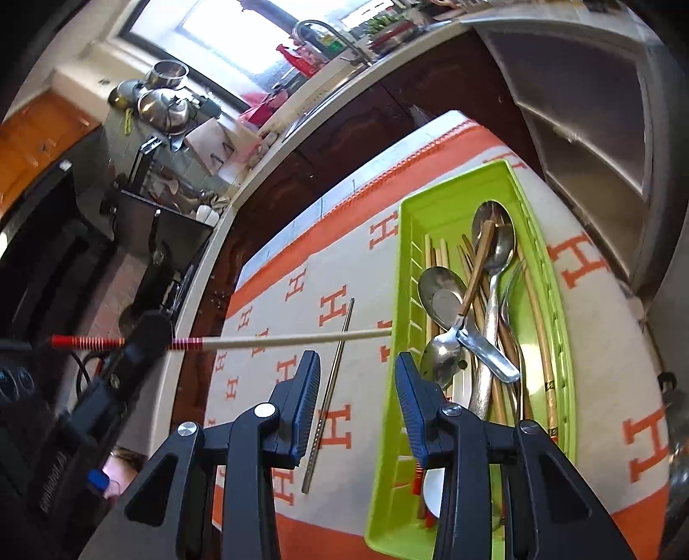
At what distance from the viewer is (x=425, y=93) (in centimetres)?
64.4

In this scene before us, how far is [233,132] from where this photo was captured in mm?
1075

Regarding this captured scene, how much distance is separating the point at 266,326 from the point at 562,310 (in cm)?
42.3

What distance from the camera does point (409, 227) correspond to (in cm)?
25.2

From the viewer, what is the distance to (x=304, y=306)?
1.240ft

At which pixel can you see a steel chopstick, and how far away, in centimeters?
(329, 387), 27.1 centimeters

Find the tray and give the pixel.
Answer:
(508,181)

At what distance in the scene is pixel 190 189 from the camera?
100.2cm

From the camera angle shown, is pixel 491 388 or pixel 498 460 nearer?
pixel 498 460

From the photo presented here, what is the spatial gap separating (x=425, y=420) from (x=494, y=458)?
0.091ft

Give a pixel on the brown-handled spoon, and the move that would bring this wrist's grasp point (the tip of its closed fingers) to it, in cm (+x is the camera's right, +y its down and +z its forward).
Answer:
(471,280), offset (9.2, -4.8, 6.8)

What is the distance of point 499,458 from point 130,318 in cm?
111.2

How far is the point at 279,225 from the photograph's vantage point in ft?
3.43

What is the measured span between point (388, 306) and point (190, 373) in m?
0.60

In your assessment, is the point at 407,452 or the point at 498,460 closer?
the point at 498,460

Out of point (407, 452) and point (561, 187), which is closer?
point (407, 452)

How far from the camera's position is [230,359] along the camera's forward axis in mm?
486

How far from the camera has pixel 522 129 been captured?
0.69 m

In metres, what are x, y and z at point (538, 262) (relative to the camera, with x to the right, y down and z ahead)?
(0.139, -0.025, 0.165)

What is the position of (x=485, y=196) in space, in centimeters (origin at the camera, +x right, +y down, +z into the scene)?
(12.7, -9.6, 22.3)
